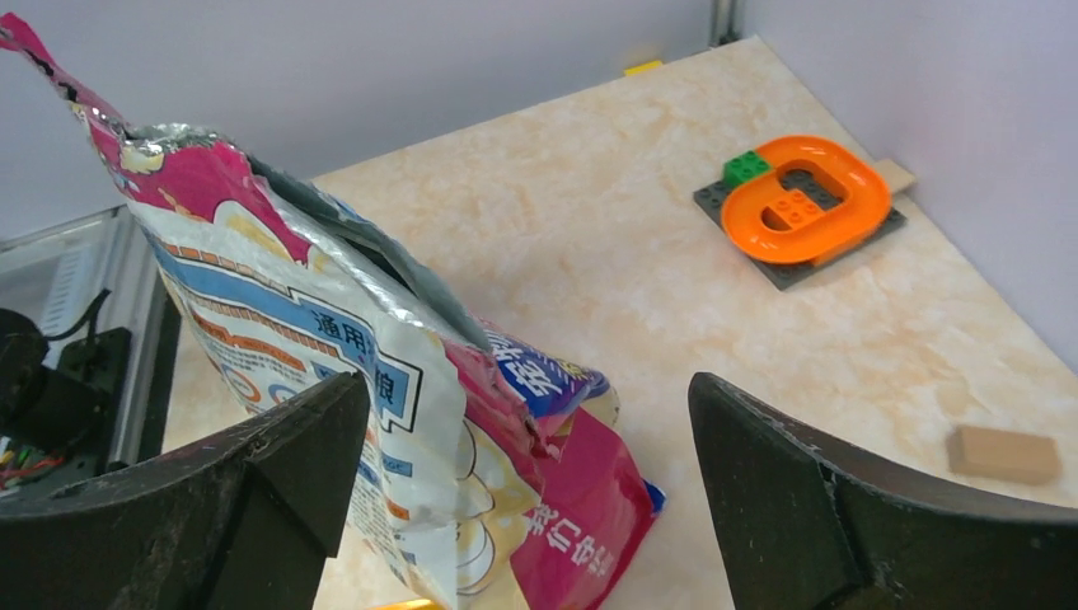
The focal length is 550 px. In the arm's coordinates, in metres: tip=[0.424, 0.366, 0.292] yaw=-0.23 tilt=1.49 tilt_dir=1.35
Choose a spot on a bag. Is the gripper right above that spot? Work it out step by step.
Bag: pixel (506, 505)
Going straight down, the gripper lands at: (569, 508)
Gap right in the picture: about -0.020 m
Gap up in the picture: about -0.011 m
Picture right, in the arm's axes = (cos(yaw), sin(yaw)) = (cos(-0.23), sin(-0.23)) = (0.974, -0.228)
Picture up, in the arm's axes = (-sin(yaw), cos(yaw)) = (0.228, 0.974)
Move = gap right * picture right + gap up * picture up = -0.020 * (0.974, -0.228) + (-0.011) * (0.228, 0.974) = (-0.022, -0.006) m
Goal = tip + move = (0.424, 0.366) + (-0.022, -0.006) = (0.402, 0.360) m
Length of the move = sqrt((-0.022)^2 + (-0.006)^2) = 0.023 m
Lined up (within 0.02 m)? 0.023 >= 0.02, so no
